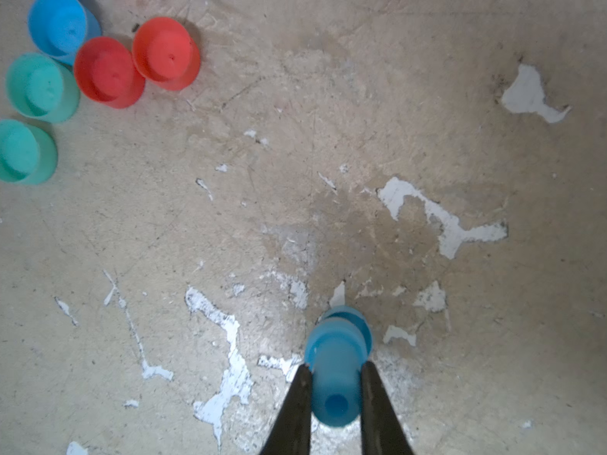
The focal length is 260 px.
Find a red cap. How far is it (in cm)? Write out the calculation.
Position in the image: (109, 81)
Opposite edges: (80, 89), (131, 60)
Size in pixels = sqrt((131 - 80)**2 + (89 - 60)**2) = 59 px
True size ~ 2.6 cm
Depth = focal length * true size / size in pixels = 260 * 2.6 / 59 = 11.5 cm
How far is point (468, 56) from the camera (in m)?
0.118
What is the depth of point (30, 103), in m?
0.120
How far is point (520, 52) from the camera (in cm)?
11.8
